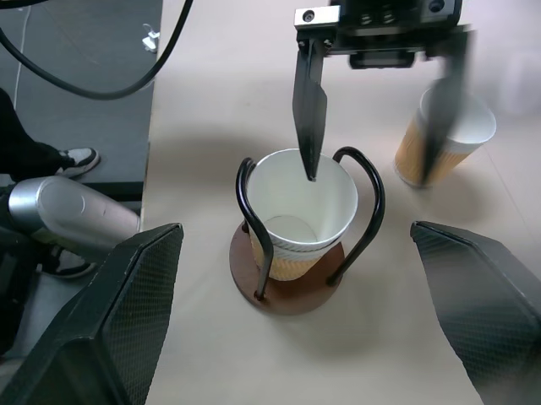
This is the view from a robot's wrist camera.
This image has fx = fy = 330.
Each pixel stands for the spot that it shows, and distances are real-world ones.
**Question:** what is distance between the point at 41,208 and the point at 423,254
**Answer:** 42.9 centimeters

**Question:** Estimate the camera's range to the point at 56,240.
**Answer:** 42.2 centimeters

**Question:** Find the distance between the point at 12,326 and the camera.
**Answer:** 37.5 centimeters

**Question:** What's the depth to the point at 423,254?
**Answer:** 9.7 centimeters

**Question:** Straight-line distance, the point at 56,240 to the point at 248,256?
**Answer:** 27.8 centimeters

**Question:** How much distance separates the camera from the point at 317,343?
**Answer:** 27.2 centimeters

